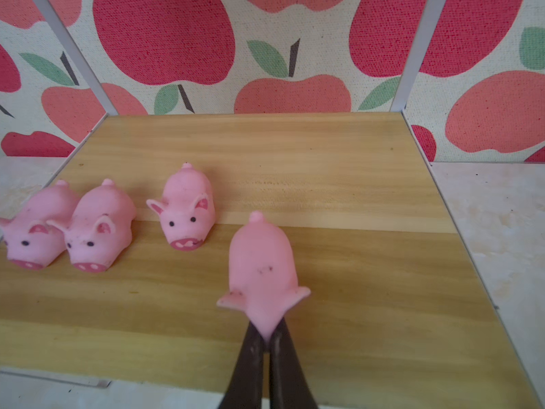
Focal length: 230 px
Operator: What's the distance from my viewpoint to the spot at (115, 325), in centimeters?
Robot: 11.6cm
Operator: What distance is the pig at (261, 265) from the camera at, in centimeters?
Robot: 8.8cm
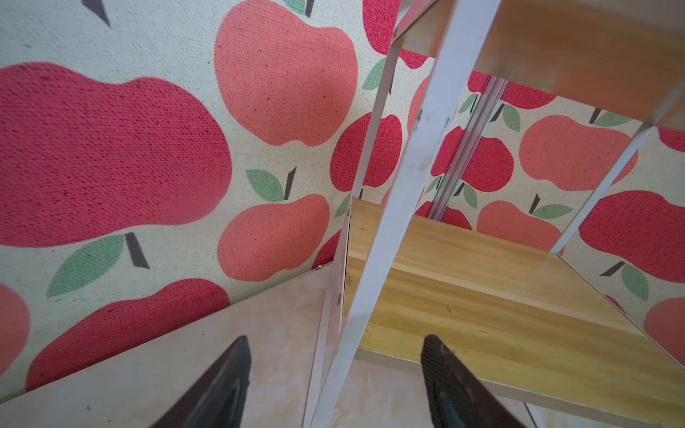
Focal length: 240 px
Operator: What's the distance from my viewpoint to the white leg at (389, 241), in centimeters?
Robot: 10.5cm
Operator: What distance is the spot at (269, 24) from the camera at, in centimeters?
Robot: 23.2cm
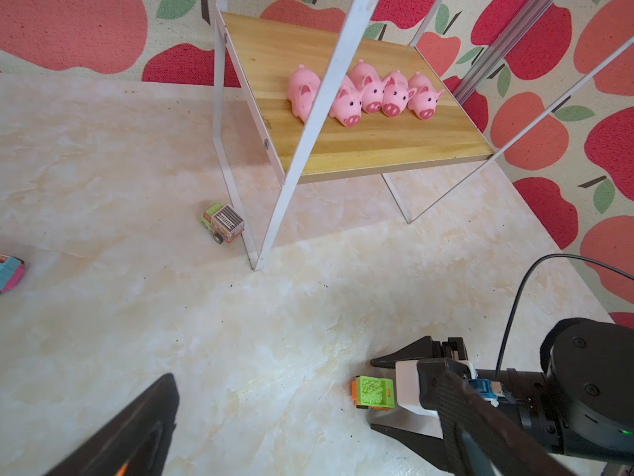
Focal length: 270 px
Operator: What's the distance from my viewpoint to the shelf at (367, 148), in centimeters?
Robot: 24.6cm
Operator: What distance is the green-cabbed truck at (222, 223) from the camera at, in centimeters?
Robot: 30.2cm
